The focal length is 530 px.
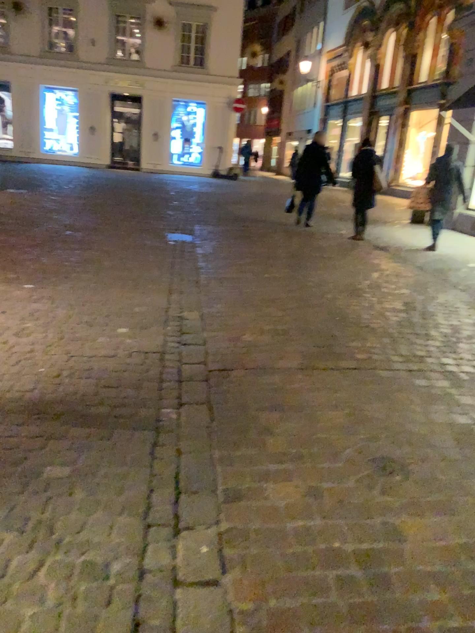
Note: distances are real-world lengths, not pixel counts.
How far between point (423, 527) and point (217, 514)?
0.75 metres

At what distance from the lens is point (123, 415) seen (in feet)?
8.26

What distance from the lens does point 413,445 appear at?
2.46 m

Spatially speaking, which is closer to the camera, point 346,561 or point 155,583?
point 155,583

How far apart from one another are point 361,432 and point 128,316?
6.57 ft

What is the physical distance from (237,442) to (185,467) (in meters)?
0.30

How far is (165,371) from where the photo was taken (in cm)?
305

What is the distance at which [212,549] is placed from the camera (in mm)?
1747

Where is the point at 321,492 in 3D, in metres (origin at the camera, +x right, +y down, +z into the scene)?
(0.33, 0.72, 2.07)

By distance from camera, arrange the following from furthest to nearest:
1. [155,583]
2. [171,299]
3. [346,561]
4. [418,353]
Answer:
[171,299] → [418,353] → [346,561] → [155,583]

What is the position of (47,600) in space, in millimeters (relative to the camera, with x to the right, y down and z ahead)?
(-535, 822, 1483)

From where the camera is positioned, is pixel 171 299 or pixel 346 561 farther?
pixel 171 299

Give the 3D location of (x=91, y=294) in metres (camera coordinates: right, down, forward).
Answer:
(-1.18, -0.12, 4.26)

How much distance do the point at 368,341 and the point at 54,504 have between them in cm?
253

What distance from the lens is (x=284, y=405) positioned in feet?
8.97

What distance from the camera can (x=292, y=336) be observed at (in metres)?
3.74

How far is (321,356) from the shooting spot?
135 inches

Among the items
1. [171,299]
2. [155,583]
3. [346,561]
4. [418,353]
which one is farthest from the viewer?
[171,299]

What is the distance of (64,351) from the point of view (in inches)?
124

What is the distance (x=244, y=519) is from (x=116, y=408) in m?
0.96

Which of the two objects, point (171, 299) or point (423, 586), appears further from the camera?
point (171, 299)

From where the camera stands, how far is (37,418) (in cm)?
240

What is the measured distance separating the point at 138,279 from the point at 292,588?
3596 millimetres
